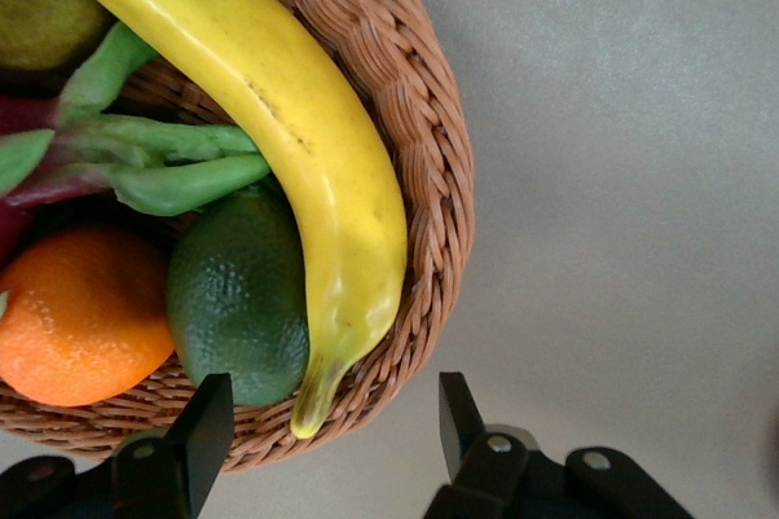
What's the approach distance from the fingertips to the banana at column 262, row 117 (mm)?
9 mm
how far sideways is the banana at column 262, row 117 from the tool tip
a. left by 23 mm b. right by 23 mm
a. left by 23 mm
Vertical misalignment, gripper frame, to the banana at column 262, row 117: how much and which way?
a. down by 90 mm b. up by 90 mm
b. up by 90 mm
